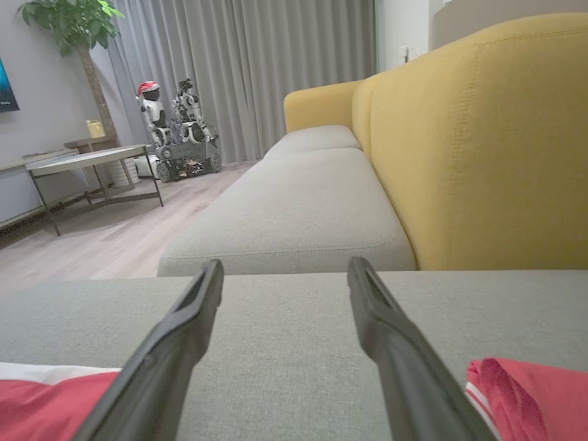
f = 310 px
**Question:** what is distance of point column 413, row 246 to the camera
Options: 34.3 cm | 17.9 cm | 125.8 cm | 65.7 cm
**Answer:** 65.7 cm

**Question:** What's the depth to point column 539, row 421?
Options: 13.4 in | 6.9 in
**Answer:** 6.9 in

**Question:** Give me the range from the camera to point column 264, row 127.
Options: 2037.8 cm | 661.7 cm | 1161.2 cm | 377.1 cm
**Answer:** 377.1 cm

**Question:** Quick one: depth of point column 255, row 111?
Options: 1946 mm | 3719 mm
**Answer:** 3719 mm

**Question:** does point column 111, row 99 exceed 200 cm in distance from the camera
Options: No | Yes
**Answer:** Yes

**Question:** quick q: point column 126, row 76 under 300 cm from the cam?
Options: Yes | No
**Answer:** No

